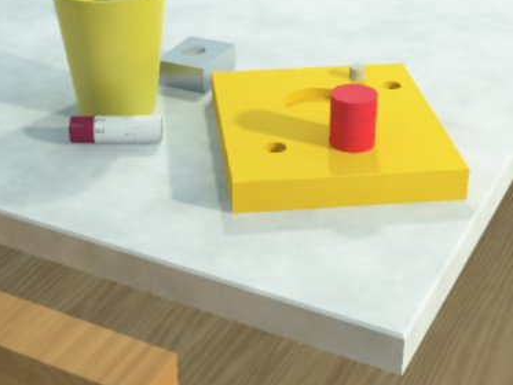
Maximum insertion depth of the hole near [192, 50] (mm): 3
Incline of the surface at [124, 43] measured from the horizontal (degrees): 83
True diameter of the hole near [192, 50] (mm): 23
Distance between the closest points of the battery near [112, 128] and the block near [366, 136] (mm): 43
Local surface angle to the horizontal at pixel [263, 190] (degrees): 90
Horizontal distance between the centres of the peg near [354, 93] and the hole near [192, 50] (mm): 215
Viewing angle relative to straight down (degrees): 59
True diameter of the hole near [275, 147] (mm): 16
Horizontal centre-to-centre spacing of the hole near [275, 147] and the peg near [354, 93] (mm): 56
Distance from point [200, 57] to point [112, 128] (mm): 136
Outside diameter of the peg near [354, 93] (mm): 33
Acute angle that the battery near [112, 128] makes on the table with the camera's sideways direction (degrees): 0
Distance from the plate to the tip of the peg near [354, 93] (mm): 39
